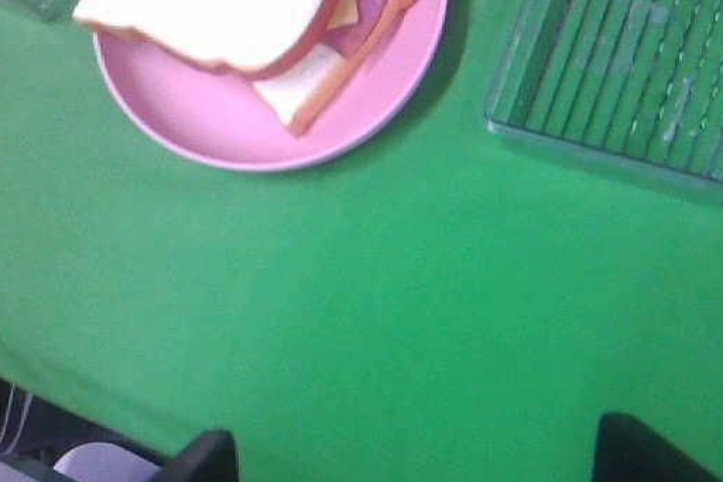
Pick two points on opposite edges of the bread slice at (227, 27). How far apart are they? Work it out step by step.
Actual span ≈ 13.2 cm
Edge pixels: (92, 27), (326, 27)
Span in pixels = 326 - 92 = 234 px
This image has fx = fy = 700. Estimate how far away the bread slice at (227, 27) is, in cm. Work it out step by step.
Depth = focal length · actual span / span in pixels = 700 · 13.2 / 234 = 39.5 cm
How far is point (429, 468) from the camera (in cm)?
37.2
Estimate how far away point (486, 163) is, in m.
0.389
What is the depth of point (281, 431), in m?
0.389
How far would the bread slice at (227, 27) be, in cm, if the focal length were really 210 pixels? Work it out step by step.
Depth = focal length · actual span / span in pixels = 210 · 13.2 / 234 = 11.8 cm
